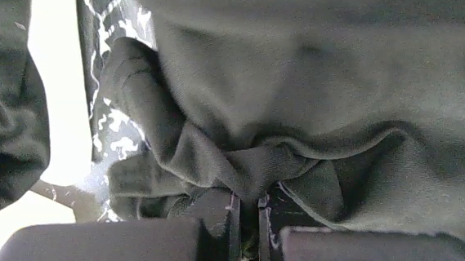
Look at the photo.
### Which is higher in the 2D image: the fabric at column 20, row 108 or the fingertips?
the fabric at column 20, row 108

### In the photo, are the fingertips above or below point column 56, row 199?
above

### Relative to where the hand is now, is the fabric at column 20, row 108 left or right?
left

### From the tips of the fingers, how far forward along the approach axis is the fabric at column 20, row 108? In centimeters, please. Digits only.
3.1

